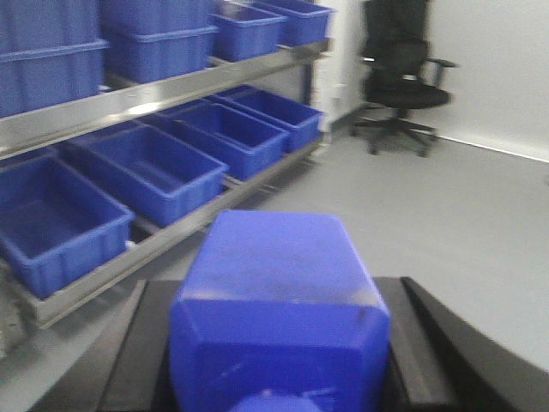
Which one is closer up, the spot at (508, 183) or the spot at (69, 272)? The spot at (69, 272)
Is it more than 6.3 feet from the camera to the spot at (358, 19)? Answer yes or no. Yes
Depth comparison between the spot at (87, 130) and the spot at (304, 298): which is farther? The spot at (87, 130)
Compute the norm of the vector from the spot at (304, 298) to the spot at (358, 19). 11.8 feet
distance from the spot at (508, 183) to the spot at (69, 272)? 7.3 feet
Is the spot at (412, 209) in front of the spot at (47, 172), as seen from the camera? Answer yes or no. No
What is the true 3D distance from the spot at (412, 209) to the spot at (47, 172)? 5.3 feet
